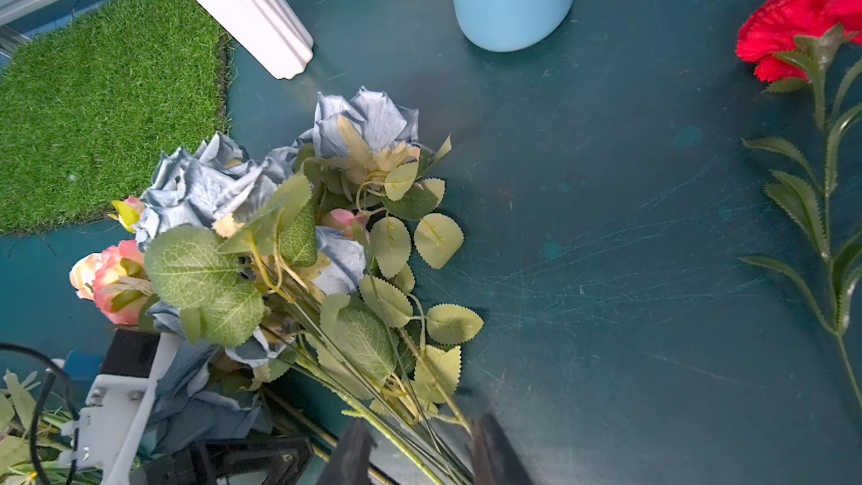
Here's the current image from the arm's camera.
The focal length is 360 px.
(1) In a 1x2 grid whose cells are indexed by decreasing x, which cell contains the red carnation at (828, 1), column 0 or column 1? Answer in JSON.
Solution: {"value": "column 0"}
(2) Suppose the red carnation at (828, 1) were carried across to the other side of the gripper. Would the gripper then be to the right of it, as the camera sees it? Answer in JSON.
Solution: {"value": "yes"}
